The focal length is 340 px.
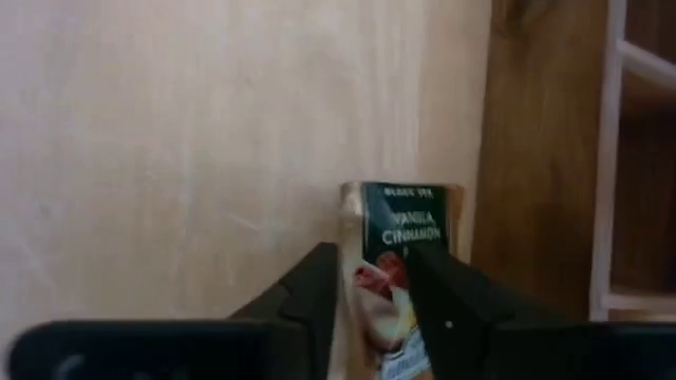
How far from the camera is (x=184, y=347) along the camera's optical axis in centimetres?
3.6

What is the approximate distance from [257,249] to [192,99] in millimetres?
51

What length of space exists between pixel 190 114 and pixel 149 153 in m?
0.02

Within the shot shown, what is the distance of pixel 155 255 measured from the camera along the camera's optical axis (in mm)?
101

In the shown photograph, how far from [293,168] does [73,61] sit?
6.9 centimetres

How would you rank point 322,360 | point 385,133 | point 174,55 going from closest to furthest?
1. point 322,360
2. point 174,55
3. point 385,133

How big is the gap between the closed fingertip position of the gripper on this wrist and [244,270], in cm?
4.2

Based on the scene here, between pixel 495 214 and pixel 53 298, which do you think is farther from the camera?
pixel 495 214

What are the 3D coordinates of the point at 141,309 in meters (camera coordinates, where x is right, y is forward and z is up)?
(-0.058, 0.099, -0.034)

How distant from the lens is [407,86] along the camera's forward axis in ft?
0.44

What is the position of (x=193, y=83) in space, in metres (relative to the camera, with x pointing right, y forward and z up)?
(-0.045, 0.106, 0.033)

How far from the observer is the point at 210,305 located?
0.348 ft

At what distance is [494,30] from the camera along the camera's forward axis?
14.9cm

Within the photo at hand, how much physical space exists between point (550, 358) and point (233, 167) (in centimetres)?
9.5

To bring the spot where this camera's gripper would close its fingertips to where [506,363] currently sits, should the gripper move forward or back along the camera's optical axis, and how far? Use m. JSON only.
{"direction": "back", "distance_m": 0.055}

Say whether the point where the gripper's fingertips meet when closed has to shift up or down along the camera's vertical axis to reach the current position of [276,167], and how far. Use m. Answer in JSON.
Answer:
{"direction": "up", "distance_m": 0.027}

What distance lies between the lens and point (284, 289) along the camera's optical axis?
7.1cm

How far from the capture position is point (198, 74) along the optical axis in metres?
0.11

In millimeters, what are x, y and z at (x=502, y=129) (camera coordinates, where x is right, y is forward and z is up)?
(65, 137, 25)

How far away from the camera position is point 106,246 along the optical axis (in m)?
0.10

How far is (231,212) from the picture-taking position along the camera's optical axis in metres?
0.11

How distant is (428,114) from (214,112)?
0.08m

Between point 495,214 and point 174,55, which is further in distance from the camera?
point 495,214

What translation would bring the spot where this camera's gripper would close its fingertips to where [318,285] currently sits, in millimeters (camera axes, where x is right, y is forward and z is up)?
(-15, -36, -1)

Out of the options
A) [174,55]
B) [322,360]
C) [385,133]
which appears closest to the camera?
[322,360]

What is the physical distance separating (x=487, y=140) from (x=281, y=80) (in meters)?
0.09

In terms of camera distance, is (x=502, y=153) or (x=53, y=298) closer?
(x=53, y=298)
